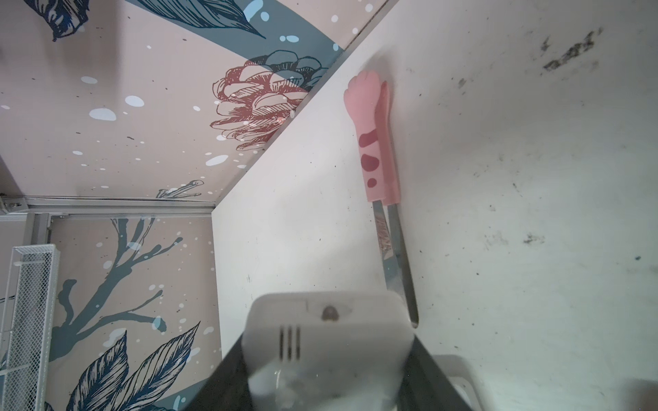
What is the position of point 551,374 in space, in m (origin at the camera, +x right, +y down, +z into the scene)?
(0.146, 0.106, 0.150)

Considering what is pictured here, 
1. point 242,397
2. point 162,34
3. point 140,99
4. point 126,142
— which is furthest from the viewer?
point 126,142

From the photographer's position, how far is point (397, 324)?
0.070 m

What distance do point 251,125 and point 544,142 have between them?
42.9 cm

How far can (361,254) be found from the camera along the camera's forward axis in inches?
10.66

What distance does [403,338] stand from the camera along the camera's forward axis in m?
0.070

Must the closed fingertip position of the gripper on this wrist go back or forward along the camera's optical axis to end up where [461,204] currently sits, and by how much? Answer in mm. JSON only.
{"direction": "forward", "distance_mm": 98}

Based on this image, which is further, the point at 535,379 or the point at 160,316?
the point at 160,316

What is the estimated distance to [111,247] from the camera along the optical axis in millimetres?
596

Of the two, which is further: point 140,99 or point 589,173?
point 140,99

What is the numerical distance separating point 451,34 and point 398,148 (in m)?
0.099

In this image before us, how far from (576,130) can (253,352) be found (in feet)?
0.689

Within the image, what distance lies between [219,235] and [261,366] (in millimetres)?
652

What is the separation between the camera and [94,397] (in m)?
0.509

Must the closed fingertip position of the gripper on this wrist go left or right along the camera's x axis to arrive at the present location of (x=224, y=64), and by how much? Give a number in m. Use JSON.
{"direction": "left", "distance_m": 0.144}

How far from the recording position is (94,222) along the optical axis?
0.588m

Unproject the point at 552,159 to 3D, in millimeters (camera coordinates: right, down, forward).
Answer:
(148, -26, 152)

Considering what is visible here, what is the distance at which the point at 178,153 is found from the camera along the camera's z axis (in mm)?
489

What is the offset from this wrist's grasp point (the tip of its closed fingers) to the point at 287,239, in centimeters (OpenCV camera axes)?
(-6.7, 0.9, 29.5)

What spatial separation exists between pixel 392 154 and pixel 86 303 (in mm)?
752

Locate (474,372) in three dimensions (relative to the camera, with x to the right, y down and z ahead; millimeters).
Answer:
(116, 126, 183)

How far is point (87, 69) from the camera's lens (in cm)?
29.6

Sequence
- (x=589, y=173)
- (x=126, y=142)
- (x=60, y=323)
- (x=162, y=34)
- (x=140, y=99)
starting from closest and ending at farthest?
(x=589, y=173), (x=162, y=34), (x=140, y=99), (x=126, y=142), (x=60, y=323)

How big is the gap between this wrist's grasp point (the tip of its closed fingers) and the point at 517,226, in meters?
0.157

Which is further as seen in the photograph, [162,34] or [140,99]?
[140,99]

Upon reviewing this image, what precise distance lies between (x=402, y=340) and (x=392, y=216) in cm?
17.4

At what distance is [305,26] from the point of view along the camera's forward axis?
11.57 inches
